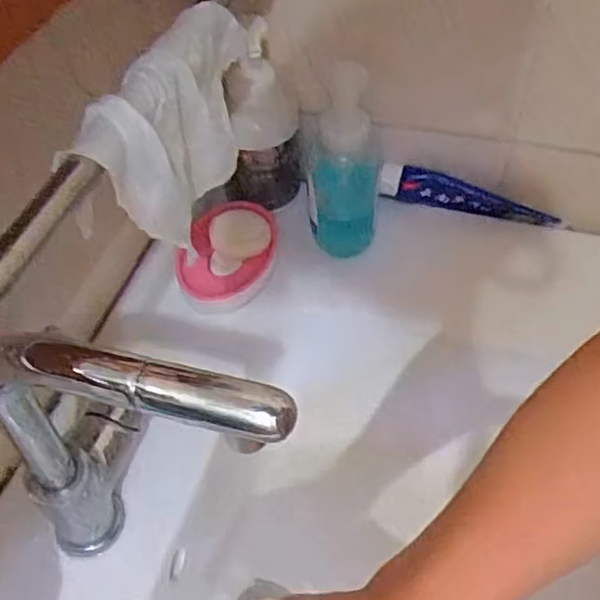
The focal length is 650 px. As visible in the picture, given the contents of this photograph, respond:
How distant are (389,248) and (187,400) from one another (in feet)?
1.320

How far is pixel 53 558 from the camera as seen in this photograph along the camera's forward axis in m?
0.466

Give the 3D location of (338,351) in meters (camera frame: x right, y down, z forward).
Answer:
(0.036, 0.048, 0.601)

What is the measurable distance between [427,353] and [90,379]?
0.385 m

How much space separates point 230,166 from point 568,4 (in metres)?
0.286

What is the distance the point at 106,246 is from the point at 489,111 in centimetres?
35.4

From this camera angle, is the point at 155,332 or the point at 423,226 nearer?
the point at 155,332

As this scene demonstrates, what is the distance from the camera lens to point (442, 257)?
0.633 m

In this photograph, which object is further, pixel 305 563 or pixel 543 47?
pixel 305 563

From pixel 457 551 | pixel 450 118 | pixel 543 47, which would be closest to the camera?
pixel 457 551

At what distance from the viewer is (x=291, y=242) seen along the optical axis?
0.634 m

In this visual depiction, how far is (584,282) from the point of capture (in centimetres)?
59.7

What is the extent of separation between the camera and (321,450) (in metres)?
0.614

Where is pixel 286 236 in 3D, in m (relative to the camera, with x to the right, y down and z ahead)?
(-0.013, -0.063, 0.636)

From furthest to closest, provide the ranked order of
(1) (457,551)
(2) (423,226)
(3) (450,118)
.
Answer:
1. (2) (423,226)
2. (3) (450,118)
3. (1) (457,551)

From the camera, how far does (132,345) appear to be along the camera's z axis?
0.570 metres

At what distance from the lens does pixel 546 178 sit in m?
0.612

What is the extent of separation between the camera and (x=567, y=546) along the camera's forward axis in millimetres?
293

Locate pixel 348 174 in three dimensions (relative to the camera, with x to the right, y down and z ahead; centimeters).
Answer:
(4.4, -11.3, 58.0)

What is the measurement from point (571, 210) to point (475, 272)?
11.0cm

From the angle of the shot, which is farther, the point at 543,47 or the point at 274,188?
the point at 274,188

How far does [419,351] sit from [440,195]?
0.164m

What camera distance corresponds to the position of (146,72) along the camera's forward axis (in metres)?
0.355
